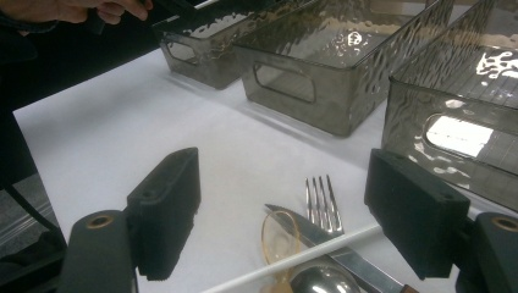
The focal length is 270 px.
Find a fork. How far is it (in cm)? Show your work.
Location: (323, 210)
Edges: (307, 211), (335, 203)
Span in the image = sqrt((335 - 307)^2 + (211 - 203)^2) = 29 px
Physical span: about 2.3 cm
Depth = focal length * physical span / span in the image = 270 * 2.3 / 29 = 21.4 cm
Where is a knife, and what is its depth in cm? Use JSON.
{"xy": [374, 281], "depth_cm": 16.1}
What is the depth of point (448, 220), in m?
0.07
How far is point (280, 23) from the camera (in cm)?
34.7
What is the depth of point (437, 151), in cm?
19.7
